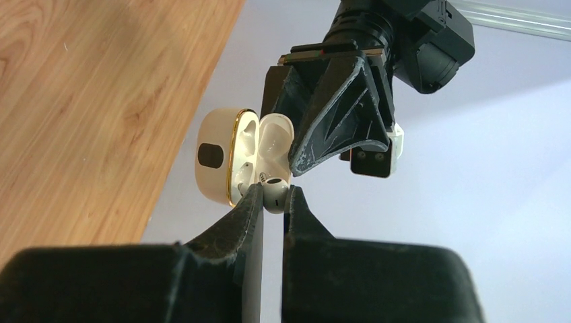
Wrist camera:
3D dist the point at column 285, row 190 to the point at column 230, row 46:
59 centimeters
camera-to-point at column 269, row 229 distance:
9 centimeters
the point at column 230, row 46 distance from viewpoint:
65 centimeters
camera range to the point at column 285, row 190:
14 centimeters
the point at column 381, row 307 / the point at column 377, row 217 distance:
52 centimeters
